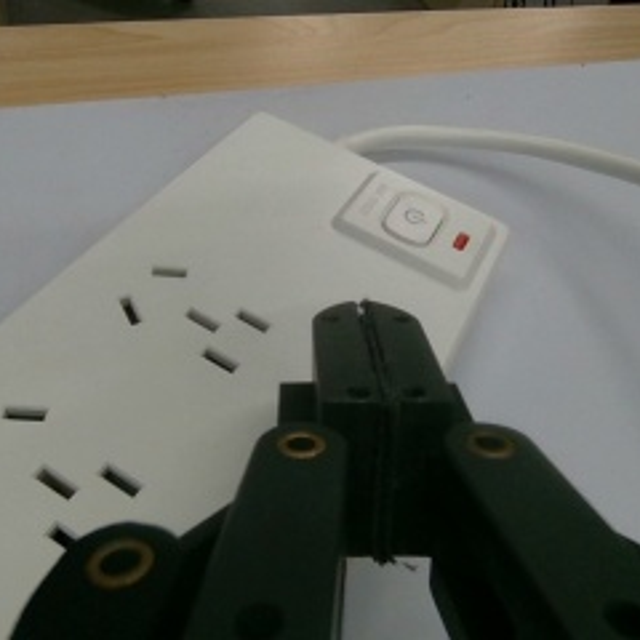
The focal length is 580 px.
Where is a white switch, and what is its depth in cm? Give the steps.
Location: (412, 220)
Endpoints: (391, 209), (435, 228)
Apparent span = √((435 - 391)² + (228 - 209)²) = 48 px
Actual span ≈ 1.3 cm
Distance from the camera = focal length · actual span / apparent span = 580 · 1.3 / 48 = 15.7 cm
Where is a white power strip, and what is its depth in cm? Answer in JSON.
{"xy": [92, 420], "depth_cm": 11.0}
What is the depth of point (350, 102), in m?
0.231
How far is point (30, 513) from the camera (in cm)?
9.9
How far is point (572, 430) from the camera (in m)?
0.154
